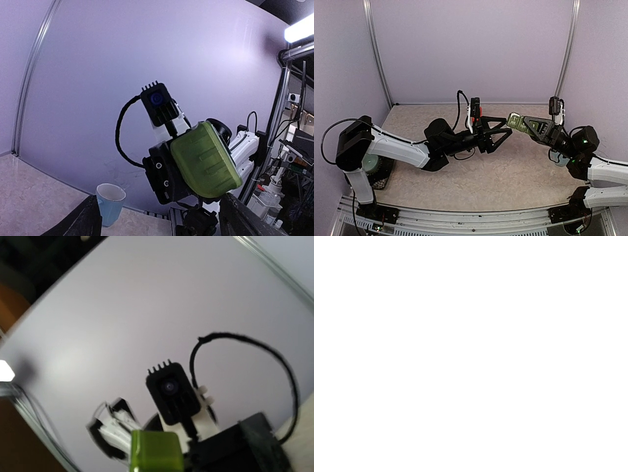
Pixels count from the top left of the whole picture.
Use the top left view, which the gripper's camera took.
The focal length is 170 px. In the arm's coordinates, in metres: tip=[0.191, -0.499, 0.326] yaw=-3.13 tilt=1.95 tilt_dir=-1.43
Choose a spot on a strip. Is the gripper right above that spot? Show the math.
Strip: at (206, 159)
Going straight down, the gripper lands at: (159, 204)
Offset right in the picture ≈ 0.014 m
Offset up in the picture ≈ -0.009 m, ignoring height (the point only appears above the landing spot because of the viewpoint)
Picture right, in the arm's axes = (cos(yaw), sin(yaw)) = (cos(-3.13), sin(-3.13)) = (-1.000, -0.012)
Picture up, in the arm's axes = (-sin(yaw), cos(yaw)) = (0.012, -1.000)
Move = offset right * picture right + offset up * picture up = 0.014 * (-1.000, -0.012) + (-0.009) * (0.012, -1.000) = (-0.014, 0.009) m
New position = tip + move = (0.191, -0.499) + (-0.014, 0.009) = (0.177, -0.490) m
Length of the move = sqrt((-0.014)^2 + 0.009^2) = 0.017 m
Lined up (within 0.02 m)? 0.017 < 0.02, so yes
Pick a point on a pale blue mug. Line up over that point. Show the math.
Pale blue mug: at (110, 202)
Going straight down, the gripper lands at: (159, 204)
Offset right in the picture ≈ -0.067 m
Offset up in the picture ≈ 0.290 m
Picture right, in the arm's axes = (cos(yaw), sin(yaw)) = (cos(-3.13), sin(-3.13)) = (-1.000, -0.012)
Picture up, in the arm's axes = (-sin(yaw), cos(yaw)) = (0.012, -1.000)
Move = offset right * picture right + offset up * picture up = -0.067 * (-1.000, -0.012) + 0.290 * (0.012, -1.000) = (0.070, -0.289) m
New position = tip + move = (0.191, -0.499) + (0.070, -0.289) = (0.261, -0.788) m
Length of the move = sqrt(0.070^2 + (-0.289)^2) = 0.297 m
Lined up to begin with (within 0.02 m)? 0.297 >= 0.02, so no
